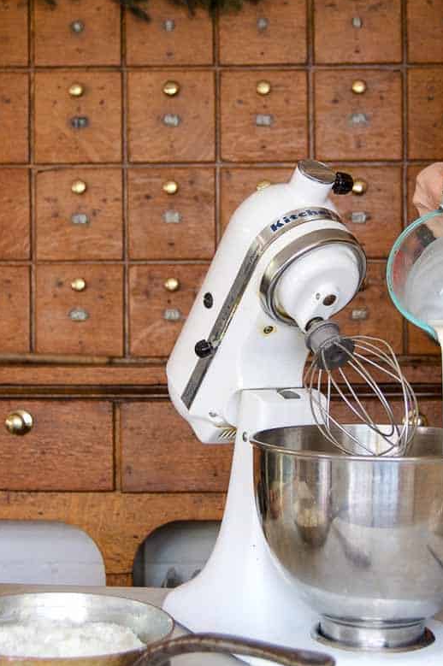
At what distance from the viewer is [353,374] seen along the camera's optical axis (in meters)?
2.55

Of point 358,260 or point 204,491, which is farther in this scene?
point 204,491

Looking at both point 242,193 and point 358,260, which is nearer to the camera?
point 358,260

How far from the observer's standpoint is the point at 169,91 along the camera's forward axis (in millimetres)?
2503

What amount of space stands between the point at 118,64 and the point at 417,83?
75cm

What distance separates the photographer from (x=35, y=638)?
0.75m

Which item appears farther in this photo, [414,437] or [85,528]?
[85,528]

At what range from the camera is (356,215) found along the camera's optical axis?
251 cm

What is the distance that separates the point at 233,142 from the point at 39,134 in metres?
0.49

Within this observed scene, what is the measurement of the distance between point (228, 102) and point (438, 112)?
522mm

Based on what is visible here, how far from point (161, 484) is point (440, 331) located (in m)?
1.54

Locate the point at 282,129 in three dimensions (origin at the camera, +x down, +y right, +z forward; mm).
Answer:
(-507, 152, 2511)

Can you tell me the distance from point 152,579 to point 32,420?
0.71m

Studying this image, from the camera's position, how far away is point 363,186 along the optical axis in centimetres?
250

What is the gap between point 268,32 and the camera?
2.50 metres

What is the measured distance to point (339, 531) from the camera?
2.60 feet

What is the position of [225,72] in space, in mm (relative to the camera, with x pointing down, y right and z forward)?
(-649, 10, 2513)

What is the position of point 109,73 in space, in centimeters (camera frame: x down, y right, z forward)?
(-65, -28, 253)

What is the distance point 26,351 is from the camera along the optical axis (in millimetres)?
2559

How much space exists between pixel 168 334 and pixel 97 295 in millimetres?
207

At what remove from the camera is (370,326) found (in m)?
2.52
